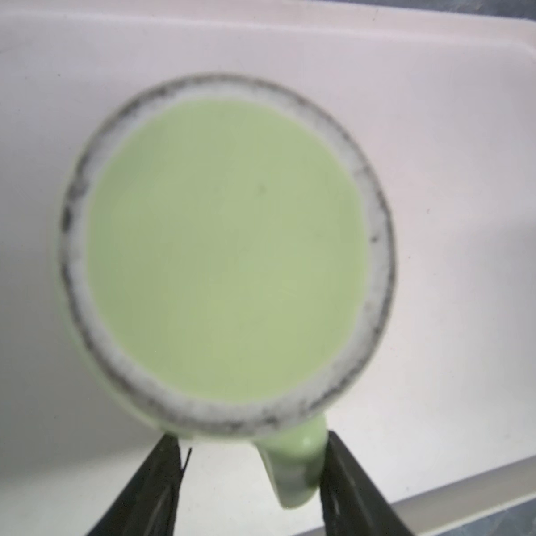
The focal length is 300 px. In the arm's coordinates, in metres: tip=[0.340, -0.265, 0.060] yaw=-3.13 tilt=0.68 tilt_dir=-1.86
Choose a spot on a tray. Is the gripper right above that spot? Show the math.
Tray: at (508, 397)
Where the gripper would land: (251, 440)
Offset right in the picture ~ 0.167 m
Offset up in the picture ~ -0.006 m (as if seen from straight overhead; perspective puts the point's pixel above the landing spot)
Picture right, in the arm's axes = (cos(yaw), sin(yaw)) = (cos(-3.13), sin(-3.13)) = (-1.000, -0.012)
Picture up, in the arm's axes = (-sin(yaw), cos(yaw)) = (0.012, -1.000)
Move = offset right * picture right + offset up * picture up = 0.167 * (-1.000, -0.012) + (-0.006) * (0.012, -1.000) = (-0.167, 0.004) m
New position = tip + move = (0.340, -0.265) + (-0.167, 0.004) = (0.173, -0.261) m
Distance to move = sqrt((-0.167)**2 + 0.004**2) = 0.167 m
Lined up (within 0.02 m)? 0.167 >= 0.02, so no
